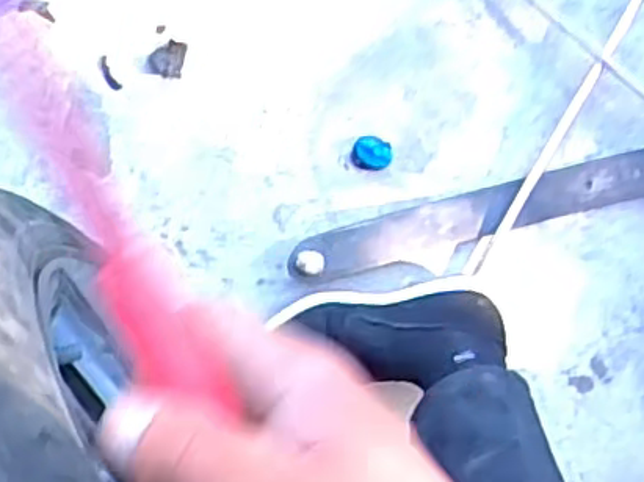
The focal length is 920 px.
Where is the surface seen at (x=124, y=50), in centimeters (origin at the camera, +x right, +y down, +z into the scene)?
(-20.9, -20.1, 96.2)

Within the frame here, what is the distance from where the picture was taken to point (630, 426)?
3.468 ft

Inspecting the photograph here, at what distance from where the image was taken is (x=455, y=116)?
1014 mm

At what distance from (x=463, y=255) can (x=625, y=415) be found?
0.266 m

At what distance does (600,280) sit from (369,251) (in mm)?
272

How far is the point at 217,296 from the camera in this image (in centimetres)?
97.7

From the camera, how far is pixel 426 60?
101.1 centimetres

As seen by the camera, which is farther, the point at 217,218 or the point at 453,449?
the point at 217,218

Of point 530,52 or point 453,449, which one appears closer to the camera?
point 453,449

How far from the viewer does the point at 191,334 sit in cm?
26.3

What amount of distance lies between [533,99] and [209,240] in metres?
0.396

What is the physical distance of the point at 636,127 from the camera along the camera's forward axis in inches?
42.06

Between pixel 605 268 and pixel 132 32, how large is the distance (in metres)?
0.583

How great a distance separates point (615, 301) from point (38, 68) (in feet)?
2.253

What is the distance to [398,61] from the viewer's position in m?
0.999

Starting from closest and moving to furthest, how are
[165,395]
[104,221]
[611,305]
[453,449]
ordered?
[165,395]
[453,449]
[104,221]
[611,305]

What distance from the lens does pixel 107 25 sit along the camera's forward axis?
96.2 cm

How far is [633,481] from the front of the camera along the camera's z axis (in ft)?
3.487

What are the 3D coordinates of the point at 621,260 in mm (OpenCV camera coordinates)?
(339, 22, 1051)

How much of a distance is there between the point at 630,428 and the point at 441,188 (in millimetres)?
353

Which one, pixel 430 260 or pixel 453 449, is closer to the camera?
pixel 453 449

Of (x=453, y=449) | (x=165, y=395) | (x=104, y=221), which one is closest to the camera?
(x=165, y=395)

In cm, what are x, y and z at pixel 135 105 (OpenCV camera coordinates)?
(-19.7, -14.3, 96.1)
